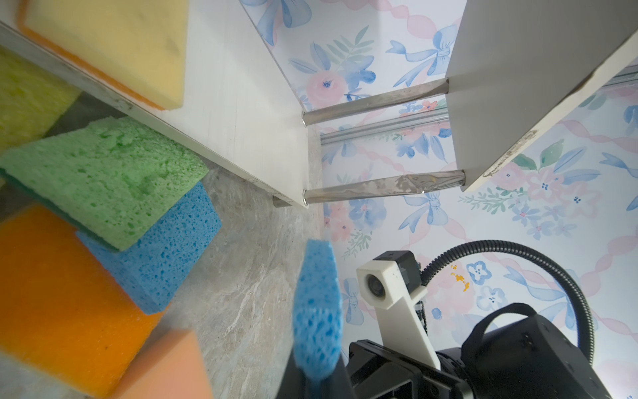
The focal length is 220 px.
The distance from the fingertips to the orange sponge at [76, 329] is 0.159 m.
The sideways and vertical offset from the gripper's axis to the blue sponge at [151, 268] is 0.124 m to the left and 0.031 m down.
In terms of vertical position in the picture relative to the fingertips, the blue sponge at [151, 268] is further up.
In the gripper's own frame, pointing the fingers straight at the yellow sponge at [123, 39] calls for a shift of 0.103 m to the left and 0.109 m up.
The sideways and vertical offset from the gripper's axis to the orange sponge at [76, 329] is 0.150 m to the left and 0.041 m down.
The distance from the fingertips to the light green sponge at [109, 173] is 0.160 m.
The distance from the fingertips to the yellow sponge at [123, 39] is 0.173 m.
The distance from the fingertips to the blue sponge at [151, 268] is 0.148 m.
